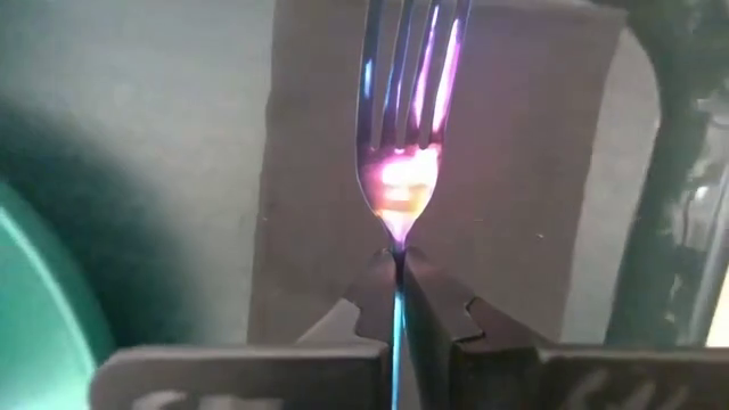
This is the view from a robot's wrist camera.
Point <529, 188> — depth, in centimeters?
13.4 centimeters
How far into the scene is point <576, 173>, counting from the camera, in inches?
5.2 inches
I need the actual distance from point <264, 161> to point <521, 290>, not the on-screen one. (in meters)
0.109 meters
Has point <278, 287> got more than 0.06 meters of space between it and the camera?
yes
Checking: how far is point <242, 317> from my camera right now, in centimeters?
14.8 centimeters
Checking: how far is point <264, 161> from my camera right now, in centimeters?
13.9 centimeters
